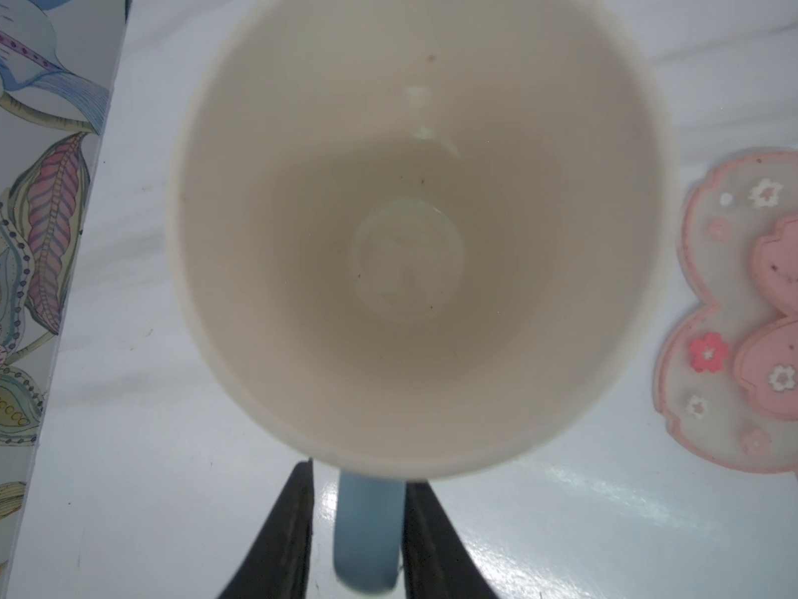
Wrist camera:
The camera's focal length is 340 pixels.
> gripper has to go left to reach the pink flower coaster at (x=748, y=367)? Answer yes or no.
no
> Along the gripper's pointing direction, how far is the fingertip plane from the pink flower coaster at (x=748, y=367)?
About 4.6 cm along the axis.
